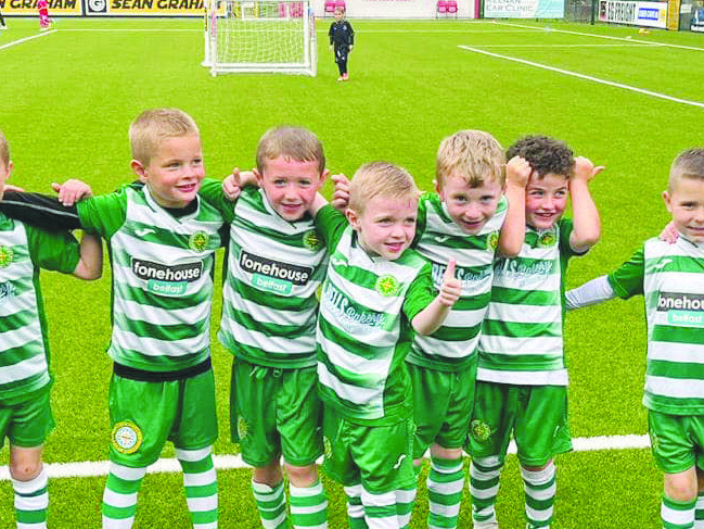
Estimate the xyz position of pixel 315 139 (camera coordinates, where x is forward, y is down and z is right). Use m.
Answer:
(3.85, -0.44, -0.13)

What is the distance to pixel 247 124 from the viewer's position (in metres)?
16.3

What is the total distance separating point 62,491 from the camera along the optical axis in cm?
489

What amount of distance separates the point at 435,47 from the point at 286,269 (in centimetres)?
3101

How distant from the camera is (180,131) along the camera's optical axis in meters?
3.76

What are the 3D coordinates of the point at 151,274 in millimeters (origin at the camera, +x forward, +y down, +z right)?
(3871, 36, -704)

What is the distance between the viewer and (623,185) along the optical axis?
11.7 metres

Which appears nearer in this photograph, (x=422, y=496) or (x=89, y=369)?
(x=422, y=496)

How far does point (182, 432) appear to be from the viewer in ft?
13.1

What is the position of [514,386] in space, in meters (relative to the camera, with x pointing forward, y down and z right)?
(3.94, 0.45, 0.60)

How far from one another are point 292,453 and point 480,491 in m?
0.83

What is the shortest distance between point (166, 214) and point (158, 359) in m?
0.51

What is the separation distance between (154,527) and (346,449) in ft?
3.95

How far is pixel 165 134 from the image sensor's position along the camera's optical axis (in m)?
3.75

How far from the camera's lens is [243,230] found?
12.8ft

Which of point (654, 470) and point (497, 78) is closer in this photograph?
point (654, 470)

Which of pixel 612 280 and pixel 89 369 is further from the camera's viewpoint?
pixel 89 369

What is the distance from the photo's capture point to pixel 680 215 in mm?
3667

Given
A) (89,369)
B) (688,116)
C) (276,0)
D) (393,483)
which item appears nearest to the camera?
(393,483)

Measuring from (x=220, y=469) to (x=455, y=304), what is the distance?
1893 mm

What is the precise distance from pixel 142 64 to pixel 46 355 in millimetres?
22852

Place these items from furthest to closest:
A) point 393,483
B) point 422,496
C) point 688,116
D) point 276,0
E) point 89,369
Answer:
point 276,0 > point 688,116 > point 89,369 > point 422,496 > point 393,483

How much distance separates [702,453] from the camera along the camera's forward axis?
3.73 meters
